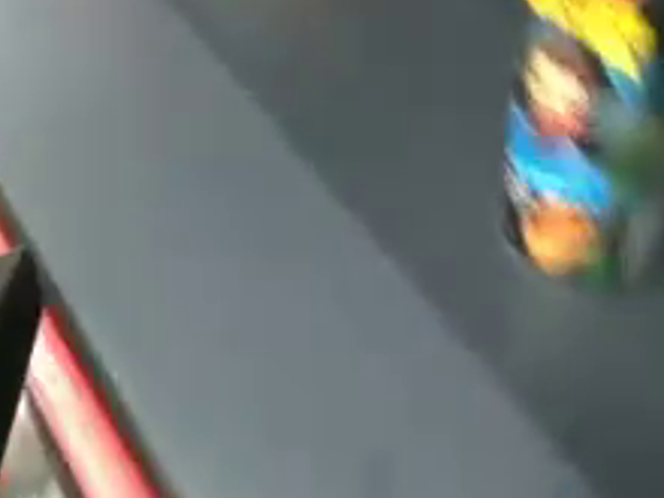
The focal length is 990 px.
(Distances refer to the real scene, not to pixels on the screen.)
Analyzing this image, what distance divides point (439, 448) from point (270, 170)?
0.16 metres

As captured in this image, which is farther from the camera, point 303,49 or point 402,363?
point 303,49

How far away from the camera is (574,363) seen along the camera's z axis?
1.250 feet

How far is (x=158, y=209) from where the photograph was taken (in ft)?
1.46

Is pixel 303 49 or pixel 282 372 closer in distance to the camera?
pixel 282 372

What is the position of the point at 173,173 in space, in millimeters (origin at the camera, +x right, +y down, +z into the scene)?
(-73, -34, 460)

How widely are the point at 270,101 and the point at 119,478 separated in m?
0.20

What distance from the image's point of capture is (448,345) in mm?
390

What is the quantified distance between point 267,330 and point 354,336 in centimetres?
3.6

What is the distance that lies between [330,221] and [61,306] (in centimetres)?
12.0

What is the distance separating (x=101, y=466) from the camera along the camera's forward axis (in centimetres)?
38.2

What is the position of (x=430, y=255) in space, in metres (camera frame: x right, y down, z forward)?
(0.042, 0.003, 0.419)

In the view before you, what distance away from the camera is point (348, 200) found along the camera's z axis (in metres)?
0.44

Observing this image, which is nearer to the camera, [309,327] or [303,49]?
[309,327]

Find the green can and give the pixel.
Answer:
(617, 46)

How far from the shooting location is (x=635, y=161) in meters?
0.35

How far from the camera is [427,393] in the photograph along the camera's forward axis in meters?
0.38

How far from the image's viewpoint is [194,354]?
39.4 cm
